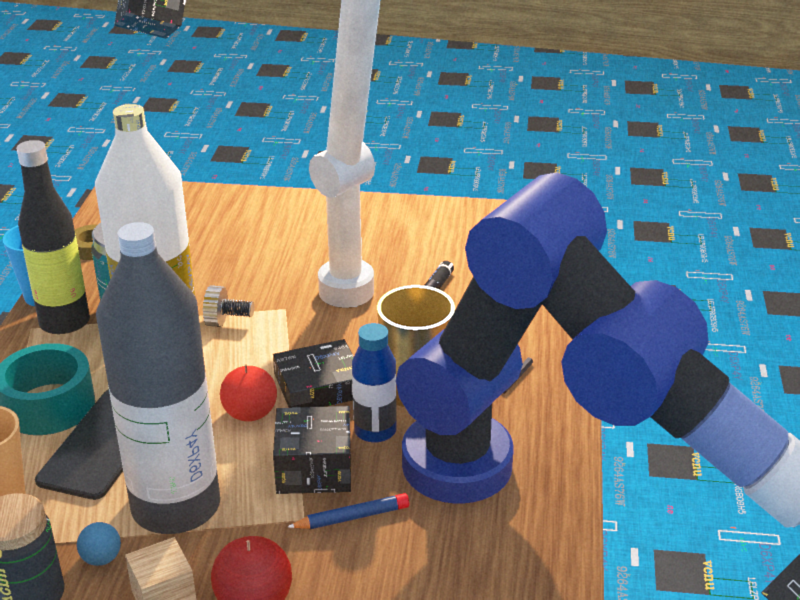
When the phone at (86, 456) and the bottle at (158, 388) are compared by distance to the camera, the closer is the bottle.
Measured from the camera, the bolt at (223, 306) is 1.4 metres away.
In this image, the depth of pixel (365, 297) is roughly 1.5 metres.
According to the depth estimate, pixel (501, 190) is 3.2 metres from the camera.
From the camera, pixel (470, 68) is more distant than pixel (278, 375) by 2.5 metres.
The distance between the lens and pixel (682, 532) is 2.2 metres.
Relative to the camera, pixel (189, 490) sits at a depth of 1.2 metres.
